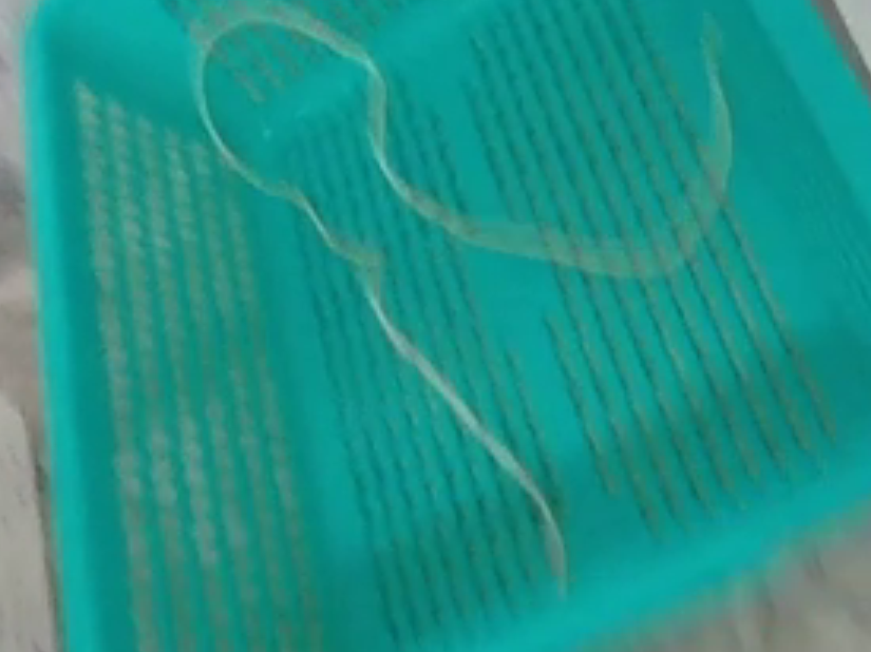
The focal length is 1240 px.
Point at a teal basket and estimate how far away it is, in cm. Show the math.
Position in the image: (64, 432)
Edges: (47, 440), (810, 0)
Apparent size = sqrt((810 - 47)**2 + (440 - 0)**2) = 881 px
Real size ~ 26.1 cm
Depth = focal length * real size / apparent size = 1240 * 26.1 / 881 = 36.7 cm
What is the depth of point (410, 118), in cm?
51.2
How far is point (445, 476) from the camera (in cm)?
44.0
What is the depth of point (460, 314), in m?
0.462
